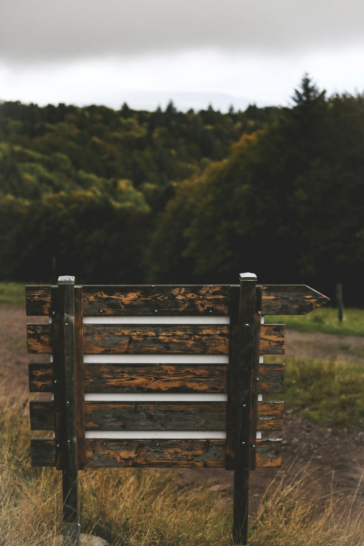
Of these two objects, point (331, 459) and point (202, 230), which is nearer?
point (331, 459)

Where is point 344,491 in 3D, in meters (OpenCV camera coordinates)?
(1.86, 2.49, 6.55)

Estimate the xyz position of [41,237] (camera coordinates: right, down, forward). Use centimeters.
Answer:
(-984, -250, 4093)

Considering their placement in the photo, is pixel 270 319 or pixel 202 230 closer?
pixel 270 319

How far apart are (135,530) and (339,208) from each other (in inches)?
1065

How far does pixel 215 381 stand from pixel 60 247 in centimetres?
3791

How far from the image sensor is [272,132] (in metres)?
33.7

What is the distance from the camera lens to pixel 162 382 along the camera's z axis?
12.0 ft

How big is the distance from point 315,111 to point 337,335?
19.9 m

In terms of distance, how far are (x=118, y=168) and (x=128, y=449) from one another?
2181 inches

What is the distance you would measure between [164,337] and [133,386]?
0.37m

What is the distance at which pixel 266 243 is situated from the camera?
32.2m

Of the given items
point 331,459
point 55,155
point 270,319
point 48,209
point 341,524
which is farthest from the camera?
point 55,155

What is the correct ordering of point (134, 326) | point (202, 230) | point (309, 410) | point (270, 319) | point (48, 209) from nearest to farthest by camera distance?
point (134, 326), point (309, 410), point (270, 319), point (202, 230), point (48, 209)

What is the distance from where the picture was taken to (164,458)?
3747 mm

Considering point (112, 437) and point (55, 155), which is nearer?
point (112, 437)

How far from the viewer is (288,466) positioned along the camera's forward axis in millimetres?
7479

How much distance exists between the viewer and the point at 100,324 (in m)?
3.66

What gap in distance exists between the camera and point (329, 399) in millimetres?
9793

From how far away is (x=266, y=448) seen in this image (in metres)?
3.80

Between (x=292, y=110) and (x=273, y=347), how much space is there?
30.5m

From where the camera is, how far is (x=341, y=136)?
31.2 meters

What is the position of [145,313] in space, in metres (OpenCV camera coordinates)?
(-0.23, 0.25, 3.63)
